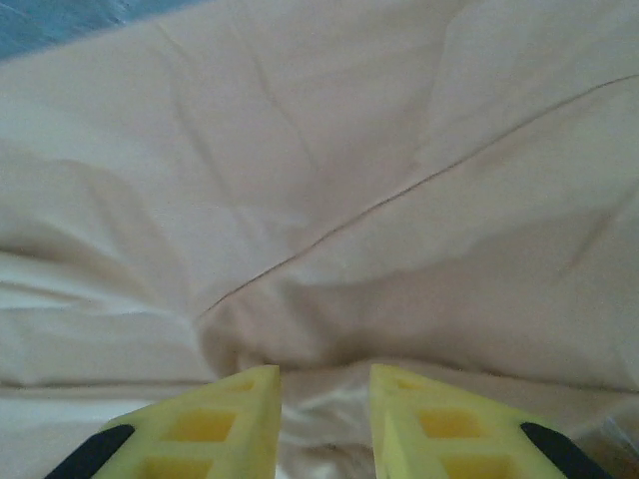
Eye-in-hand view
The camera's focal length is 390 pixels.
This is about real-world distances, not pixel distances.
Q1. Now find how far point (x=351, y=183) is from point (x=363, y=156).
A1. Approximately 0.4 inches.

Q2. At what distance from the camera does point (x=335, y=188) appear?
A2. Approximately 5.3 inches.

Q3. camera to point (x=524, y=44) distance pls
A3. Approximately 4.6 inches.

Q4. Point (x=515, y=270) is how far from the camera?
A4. Approximately 5.0 inches.

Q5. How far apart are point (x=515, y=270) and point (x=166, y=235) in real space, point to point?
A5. Approximately 5.0 inches.

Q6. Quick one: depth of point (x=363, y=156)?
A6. Approximately 5.2 inches.

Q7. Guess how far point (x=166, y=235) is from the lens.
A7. Approximately 6.0 inches.

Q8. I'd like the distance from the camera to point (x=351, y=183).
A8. Approximately 5.3 inches.

